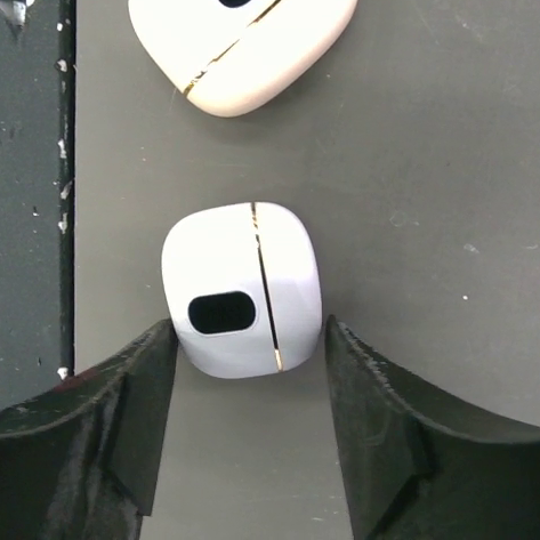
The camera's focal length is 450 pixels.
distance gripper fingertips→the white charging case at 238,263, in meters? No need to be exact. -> 0.03
